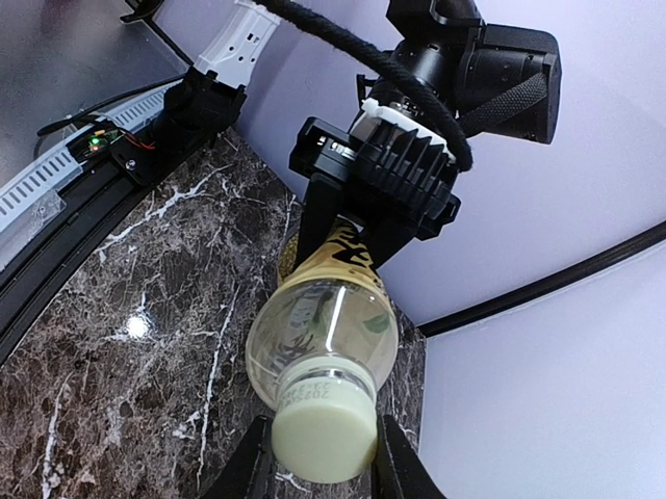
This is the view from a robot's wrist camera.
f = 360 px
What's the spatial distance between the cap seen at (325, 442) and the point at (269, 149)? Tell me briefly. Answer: Estimated: 67.0cm.
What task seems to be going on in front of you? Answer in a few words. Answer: Handling a bottle between two grippers.
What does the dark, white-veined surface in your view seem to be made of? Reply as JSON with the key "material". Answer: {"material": "marble or marble-look material"}
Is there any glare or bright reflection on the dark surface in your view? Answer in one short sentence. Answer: Yes, a small bright spot of light reflects off the dark surface on the left.
